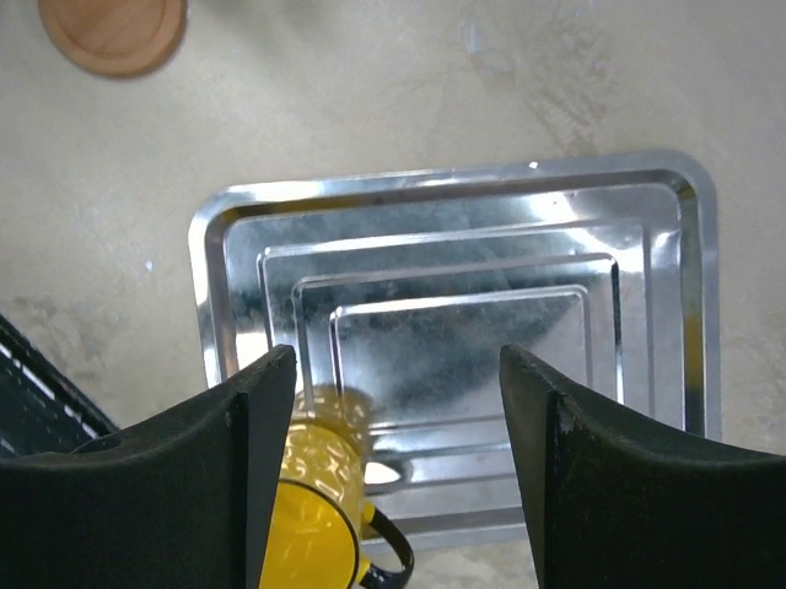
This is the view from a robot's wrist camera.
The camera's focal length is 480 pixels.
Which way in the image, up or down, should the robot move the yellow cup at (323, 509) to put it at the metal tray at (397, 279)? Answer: Up.
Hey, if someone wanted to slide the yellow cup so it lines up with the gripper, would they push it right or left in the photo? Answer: Right.
